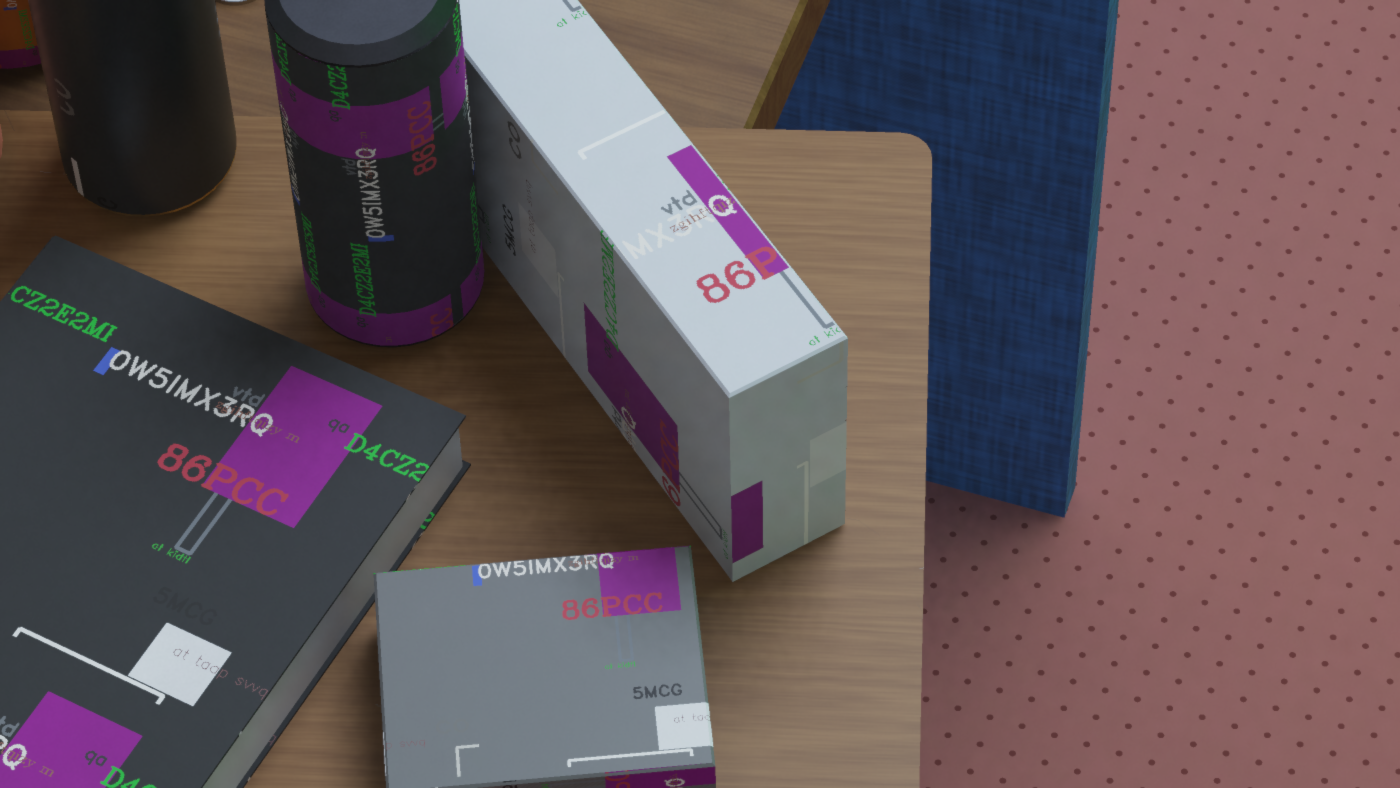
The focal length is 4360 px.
- distance from the box @ (x=655, y=283) to the can @ (x=380, y=163) (meters)?
- 0.09 meters
- distance from the spot at pixel (x=915, y=117) to the spot at pixel (x=204, y=742) (meters)?
- 0.92 meters
- distance from the spot at pixel (x=801, y=504) to the spot at pixel (x=159, y=761) (meters)?
- 0.19 meters
- distance from the spot at pixel (x=781, y=333) to the spot at pixel (x=986, y=543) (meters)?
- 1.08 meters
- Estimate the camera's range to the spot at pixel (x=986, y=543). Give it in meters.
- 2.24 meters
- Find the distance between the box @ (x=655, y=283) and the camera. Give it in meters.
- 1.18 meters
- Tell me the distance from the viewpoint to the can @ (x=380, y=163). Give it in meters.
- 1.21 meters
